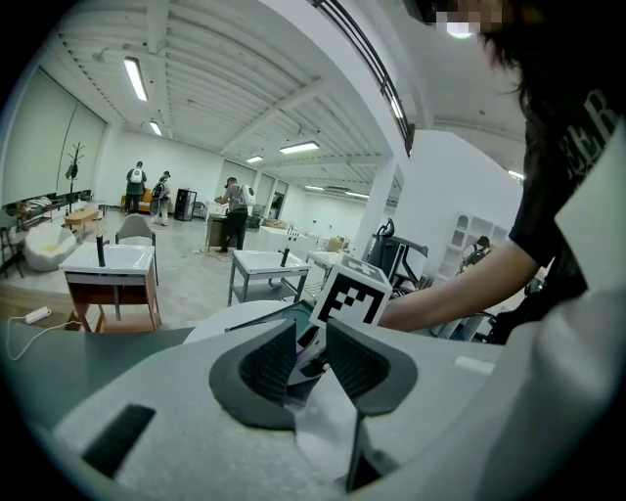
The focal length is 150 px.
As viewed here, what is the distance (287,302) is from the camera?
1.749ft

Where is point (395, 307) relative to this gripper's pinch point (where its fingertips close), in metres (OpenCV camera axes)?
(0.092, 0.021, 0.051)

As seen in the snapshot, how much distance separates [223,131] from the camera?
3.061m

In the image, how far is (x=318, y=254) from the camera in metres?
2.160

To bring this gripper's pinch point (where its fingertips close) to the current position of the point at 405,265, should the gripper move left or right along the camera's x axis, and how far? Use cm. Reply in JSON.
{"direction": "right", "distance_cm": 105.7}

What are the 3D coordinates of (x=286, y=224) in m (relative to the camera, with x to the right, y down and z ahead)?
(-0.981, -0.800, 5.124)

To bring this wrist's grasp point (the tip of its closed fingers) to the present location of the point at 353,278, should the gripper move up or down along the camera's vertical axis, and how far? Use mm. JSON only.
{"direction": "up", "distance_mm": 22}

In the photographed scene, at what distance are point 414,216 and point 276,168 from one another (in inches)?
190.03

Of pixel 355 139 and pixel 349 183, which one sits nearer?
pixel 355 139

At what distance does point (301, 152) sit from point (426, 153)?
10.285 feet

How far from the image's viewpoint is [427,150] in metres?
2.382

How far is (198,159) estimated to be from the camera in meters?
3.967

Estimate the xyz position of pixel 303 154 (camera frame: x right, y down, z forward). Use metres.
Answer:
(-0.296, -2.692, 3.859)

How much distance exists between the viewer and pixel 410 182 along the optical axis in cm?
266.0

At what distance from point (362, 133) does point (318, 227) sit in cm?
345.3

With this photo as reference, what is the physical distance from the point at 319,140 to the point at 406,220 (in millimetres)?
2539

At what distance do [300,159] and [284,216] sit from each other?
200.5 cm

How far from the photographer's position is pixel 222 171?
4.668 metres

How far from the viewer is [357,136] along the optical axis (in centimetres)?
231.9

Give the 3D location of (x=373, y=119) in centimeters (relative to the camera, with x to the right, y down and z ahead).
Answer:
(74.0, -159.7, 143.9)

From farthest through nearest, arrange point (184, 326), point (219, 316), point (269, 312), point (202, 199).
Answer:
point (202, 199) > point (184, 326) > point (269, 312) > point (219, 316)

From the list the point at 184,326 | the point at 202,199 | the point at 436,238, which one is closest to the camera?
the point at 184,326

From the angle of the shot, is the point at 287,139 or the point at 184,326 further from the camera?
the point at 287,139

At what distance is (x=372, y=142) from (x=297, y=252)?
353.7 cm

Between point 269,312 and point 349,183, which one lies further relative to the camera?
point 349,183

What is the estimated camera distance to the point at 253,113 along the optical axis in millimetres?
2242

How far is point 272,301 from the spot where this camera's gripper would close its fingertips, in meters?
0.455
